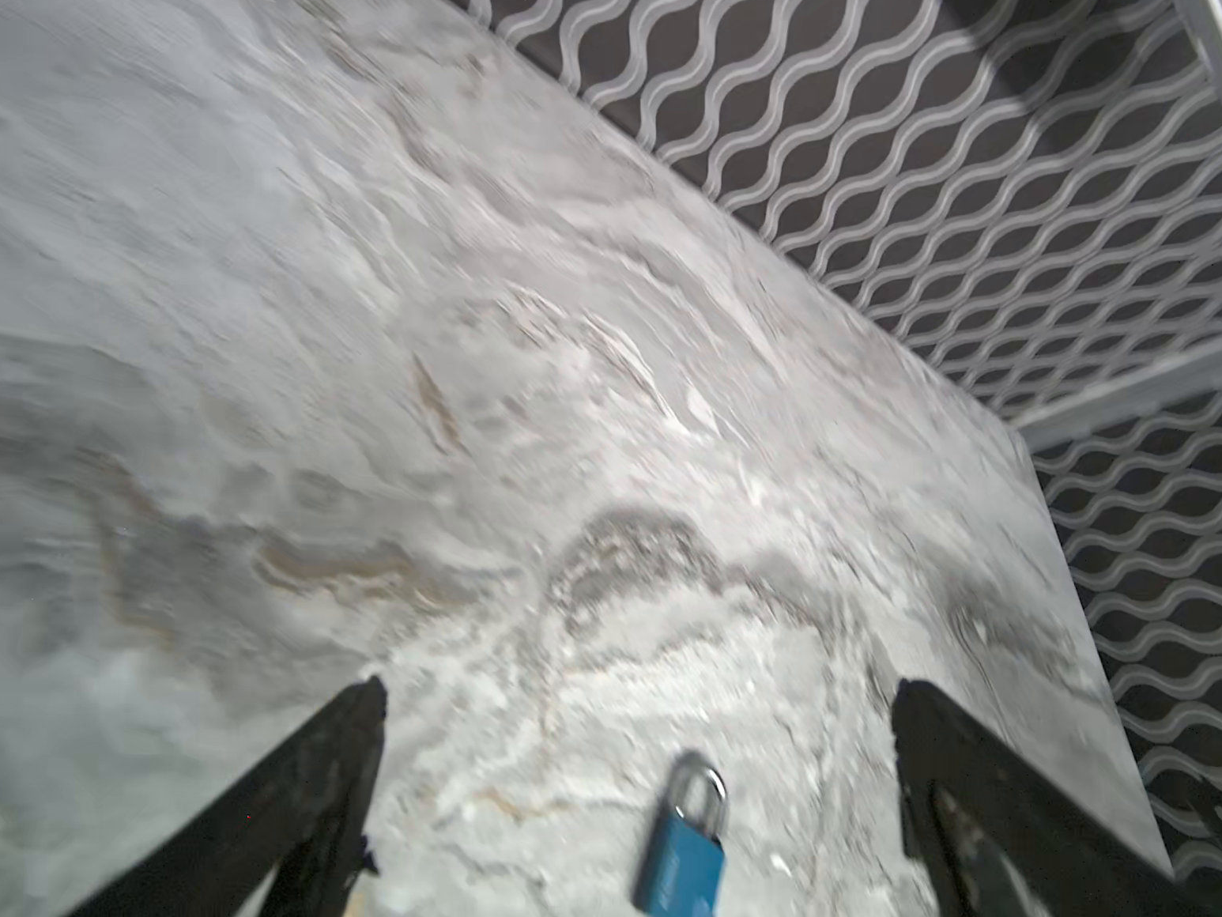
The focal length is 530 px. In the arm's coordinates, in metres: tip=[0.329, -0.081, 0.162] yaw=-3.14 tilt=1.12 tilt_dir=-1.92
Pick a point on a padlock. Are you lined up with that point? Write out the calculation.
Padlock: pixel (684, 860)
Spot straight below the gripper: (400, 742)
Offset right in the image ~ 0.126 m
Offset up in the image ~ -0.041 m
Image right, in the arm's axes = (cos(yaw), sin(yaw)) = (cos(-3.14), sin(-3.14)) = (-1.000, -0.002)
Image up, in the arm's axes = (-sin(yaw), cos(yaw)) = (0.002, -1.000)
Move = offset right * image right + offset up * image up = 0.126 * (-1.000, -0.002) + (-0.041) * (0.002, -1.000) = (-0.126, 0.041) m
Goal = tip + move = (0.329, -0.081) + (-0.126, 0.041) = (0.203, -0.040) m
Distance to move = sqrt((-0.126)**2 + 0.041**2) = 0.133 m
Lined up (within 0.02 m)? 0.133 >= 0.02, so no
